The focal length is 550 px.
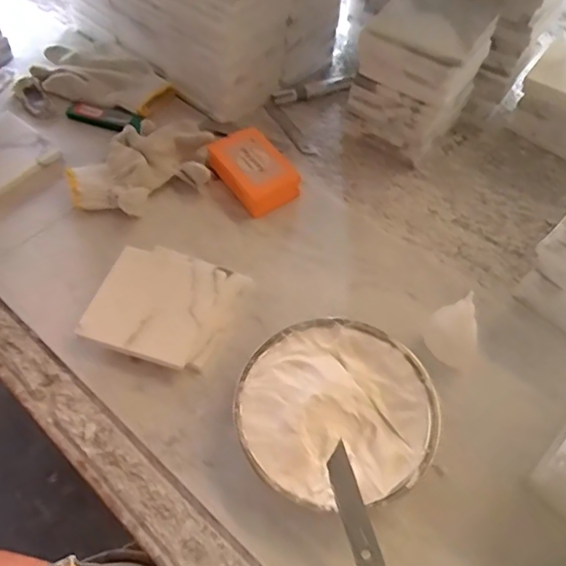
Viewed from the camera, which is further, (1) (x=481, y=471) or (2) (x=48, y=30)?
(2) (x=48, y=30)

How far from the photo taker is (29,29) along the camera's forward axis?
2.444ft

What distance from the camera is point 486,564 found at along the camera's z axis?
1.300ft

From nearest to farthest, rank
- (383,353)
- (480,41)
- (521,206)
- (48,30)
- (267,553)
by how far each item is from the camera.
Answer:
1. (267,553)
2. (383,353)
3. (480,41)
4. (521,206)
5. (48,30)

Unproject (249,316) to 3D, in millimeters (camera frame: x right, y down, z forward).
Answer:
(-31, 30, 508)

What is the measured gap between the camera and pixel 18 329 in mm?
508

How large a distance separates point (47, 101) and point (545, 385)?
623 millimetres

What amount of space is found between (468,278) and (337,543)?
0.912 ft

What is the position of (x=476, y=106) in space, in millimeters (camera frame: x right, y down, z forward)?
(230, -210, 659)

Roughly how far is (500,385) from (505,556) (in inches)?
5.20

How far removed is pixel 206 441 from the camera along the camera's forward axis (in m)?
0.444

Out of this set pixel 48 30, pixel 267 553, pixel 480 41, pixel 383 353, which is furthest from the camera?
pixel 48 30

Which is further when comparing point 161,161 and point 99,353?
point 161,161

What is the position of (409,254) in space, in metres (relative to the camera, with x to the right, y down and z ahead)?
(0.127, -0.029, 0.556)

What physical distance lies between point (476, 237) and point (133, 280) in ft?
1.140

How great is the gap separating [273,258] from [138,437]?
205 mm

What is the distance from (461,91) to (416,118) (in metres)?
0.067

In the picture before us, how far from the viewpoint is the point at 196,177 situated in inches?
22.74

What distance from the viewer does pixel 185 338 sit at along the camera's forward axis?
18.94 inches

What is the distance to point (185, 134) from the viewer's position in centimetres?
62.9

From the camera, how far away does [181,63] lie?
655 millimetres

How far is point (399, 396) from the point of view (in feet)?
1.422

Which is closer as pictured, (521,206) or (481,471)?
(481,471)
